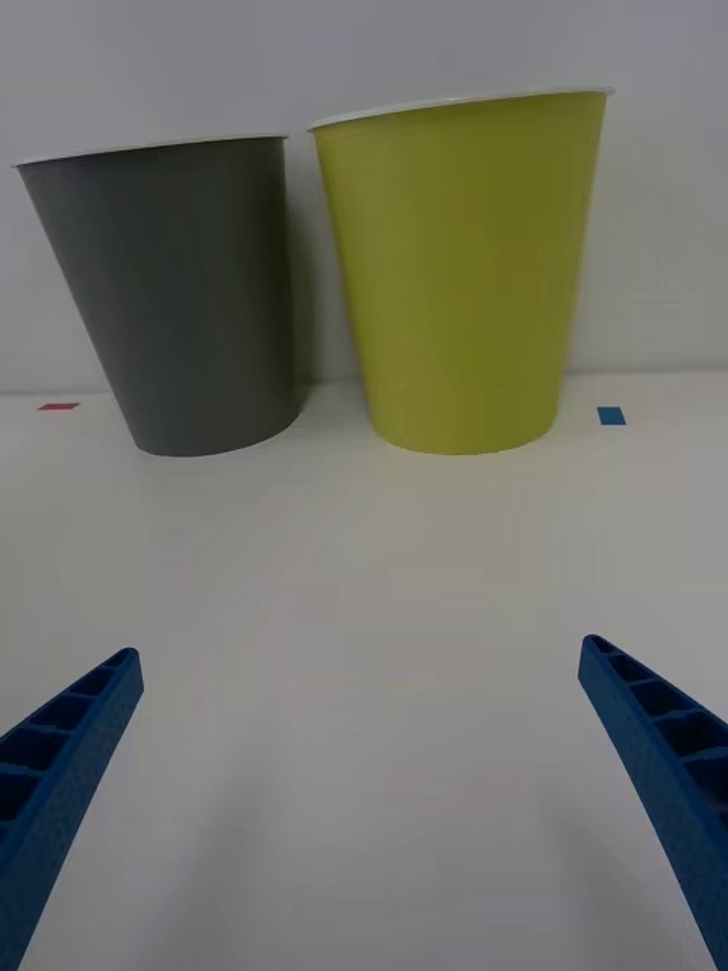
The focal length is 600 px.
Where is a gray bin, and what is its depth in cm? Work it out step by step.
Position in the image: (182, 284)
Edge pixels: (150, 147), (181, 455)
Apparent size = sqrt((181 - 150)^2 + (455 - 147)^2) = 310 px
True size: about 22.8 cm
Depth = focal length * true size / apparent size = 600 * 22.8 / 310 = 44.1 cm
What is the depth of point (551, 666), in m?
0.266
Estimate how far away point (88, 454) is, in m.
0.525
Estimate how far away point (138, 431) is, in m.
0.502
